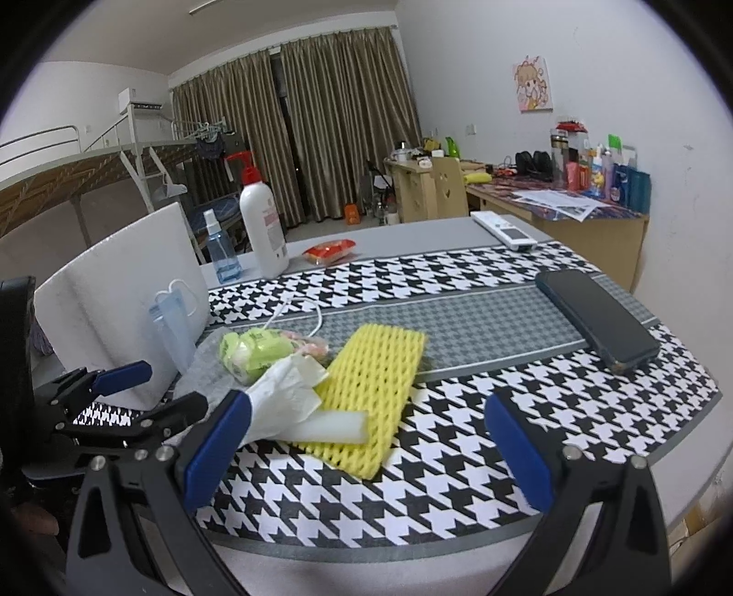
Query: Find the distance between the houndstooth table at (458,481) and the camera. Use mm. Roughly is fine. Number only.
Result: 134
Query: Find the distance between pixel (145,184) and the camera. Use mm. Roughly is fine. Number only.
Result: 1358
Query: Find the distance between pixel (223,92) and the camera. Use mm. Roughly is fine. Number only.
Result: 2599
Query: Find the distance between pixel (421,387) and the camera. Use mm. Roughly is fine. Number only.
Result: 200
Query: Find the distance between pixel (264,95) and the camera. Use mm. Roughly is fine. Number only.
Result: 2738
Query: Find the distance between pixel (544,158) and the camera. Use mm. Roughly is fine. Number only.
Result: 939
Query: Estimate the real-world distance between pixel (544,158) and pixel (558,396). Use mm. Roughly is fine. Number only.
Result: 1263
